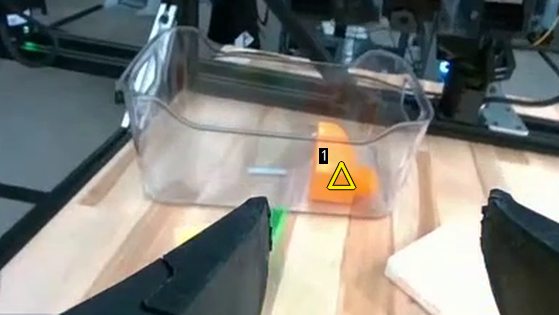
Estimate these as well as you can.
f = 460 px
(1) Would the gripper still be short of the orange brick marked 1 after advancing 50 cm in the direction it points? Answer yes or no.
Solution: No.
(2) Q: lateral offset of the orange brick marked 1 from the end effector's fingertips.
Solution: Left: 1.0 cm.
